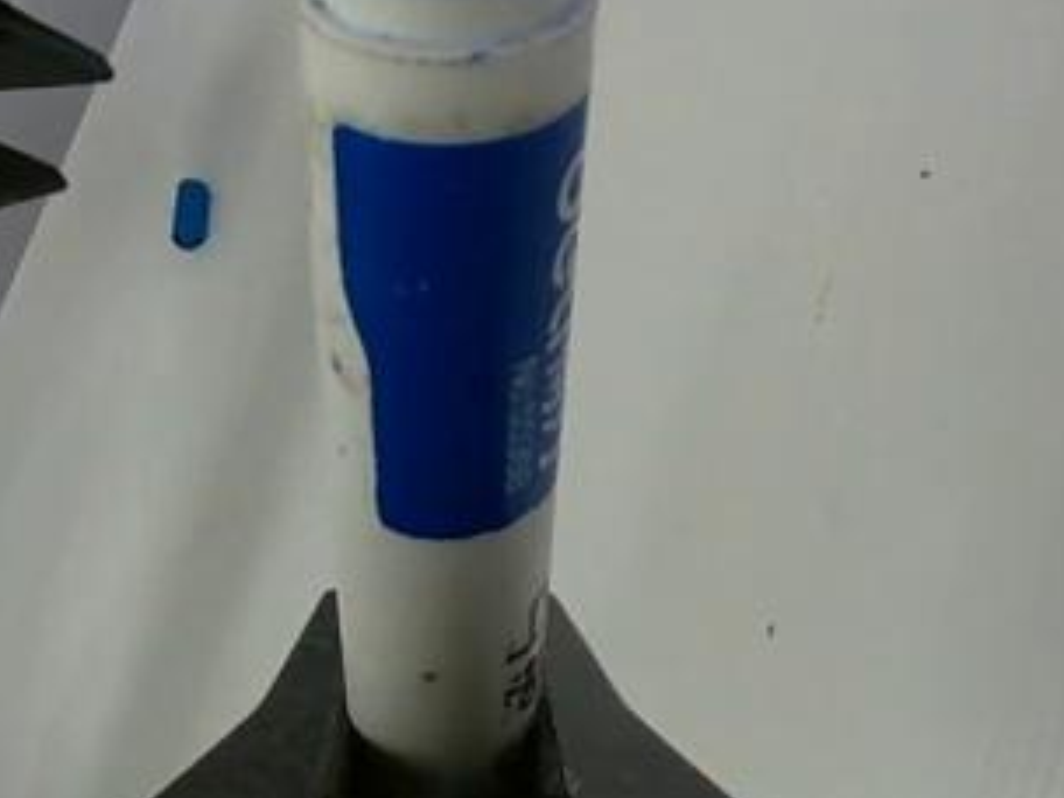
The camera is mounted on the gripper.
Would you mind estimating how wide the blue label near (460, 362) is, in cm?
1.2 cm
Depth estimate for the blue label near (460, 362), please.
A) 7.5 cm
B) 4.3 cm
A
